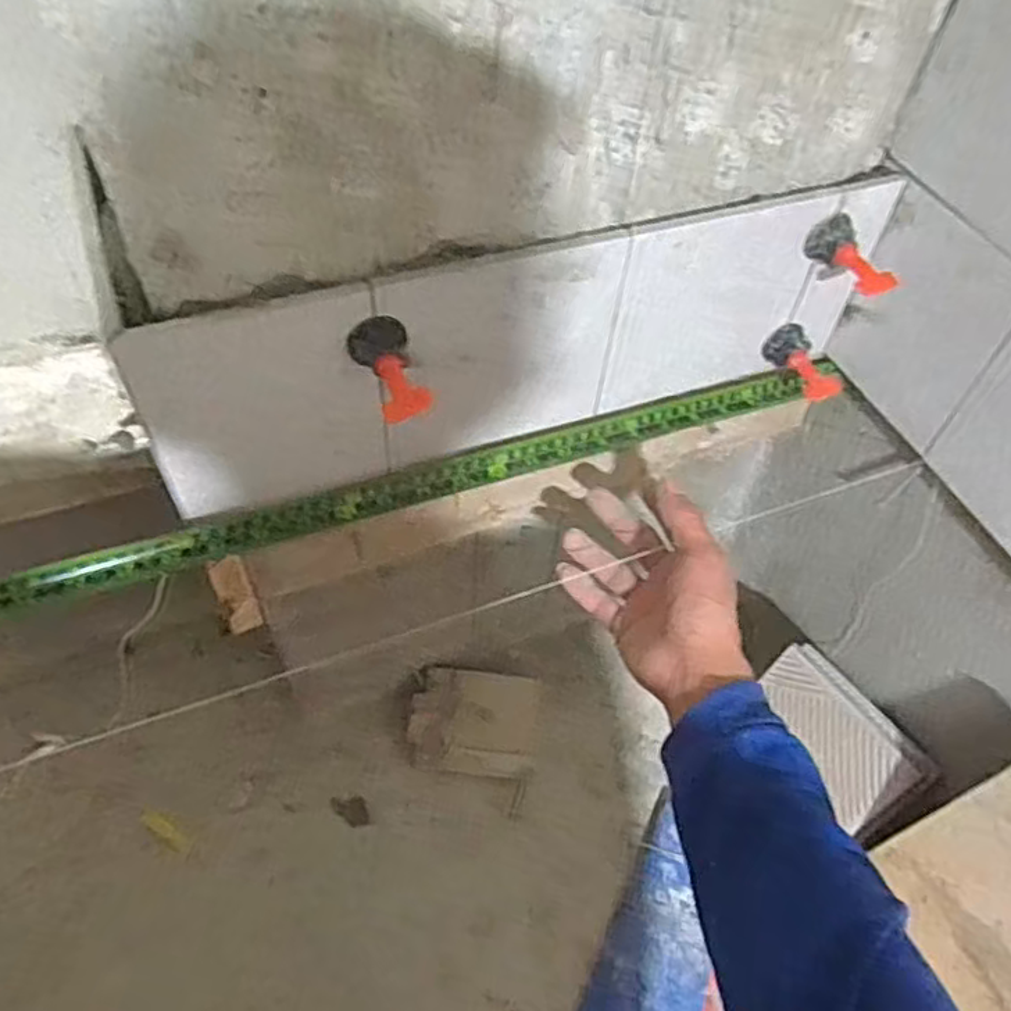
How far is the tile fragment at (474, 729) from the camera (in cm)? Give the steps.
Endpoints: (406, 722), (539, 722)
True span ≈ 12.8 cm
Apparent span = 539 - 406 = 133 px
Focal length ≈ 810 px
Depth = focal length · true span / apparent span = 810 · 12.8 / 133 = 78.0 cm
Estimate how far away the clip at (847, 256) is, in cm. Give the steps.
Endpoints: (821, 220), (878, 295)
True span ≈ 5.9 cm
Apparent span = √((878 - 821)² + (295 - 220)²) = 94 px
Depth = focal length · true span / apparent span = 810 · 5.9 / 94 = 50.8 cm
